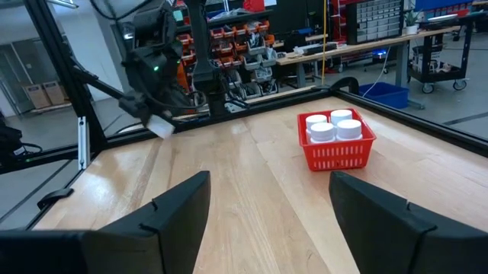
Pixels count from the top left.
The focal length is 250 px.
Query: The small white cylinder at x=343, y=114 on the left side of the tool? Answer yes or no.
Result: no
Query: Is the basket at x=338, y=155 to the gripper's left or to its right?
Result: Right, no doubt.
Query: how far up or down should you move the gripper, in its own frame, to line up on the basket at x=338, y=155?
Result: Shift 10.8 centimeters down.
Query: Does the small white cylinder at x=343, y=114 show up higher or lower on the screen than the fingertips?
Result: In the photo, the small white cylinder at x=343, y=114 appears higher than the fingertips.
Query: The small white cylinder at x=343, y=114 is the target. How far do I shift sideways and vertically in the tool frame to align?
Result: You'd move 16.1 centimeters right and 5.6 centimeters down.
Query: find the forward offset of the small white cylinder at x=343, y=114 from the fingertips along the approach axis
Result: 32.2 centimeters along the approach axis.
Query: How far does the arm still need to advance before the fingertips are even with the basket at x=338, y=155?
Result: Around 26.3 centimeters to go.
